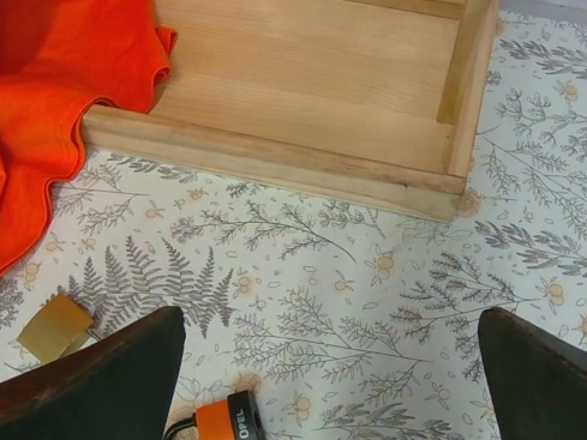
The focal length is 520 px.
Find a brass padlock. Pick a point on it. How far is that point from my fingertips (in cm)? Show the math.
Where the fingertips would meet: pixel (330, 319), depth ≈ 14.9 cm
Brass padlock: pixel (54, 336), depth ≈ 39.4 cm
Forward = object depth - fingertip depth = 39.4 - 14.9 = 24.5 cm
Right of the fingertips ≈ -21.2 cm
Down from the fingertips ≈ 4.4 cm
Total distance = sqrt(forward^2 + right^2 + down^2) = sqrt(24.5^2 + (-21.2)^2 + 4.4^2) = 32.7 cm
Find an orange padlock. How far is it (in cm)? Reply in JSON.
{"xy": [228, 423], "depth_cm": 36.4}
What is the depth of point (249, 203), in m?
0.451
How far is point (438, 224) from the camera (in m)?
0.440
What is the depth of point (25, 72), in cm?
46.2
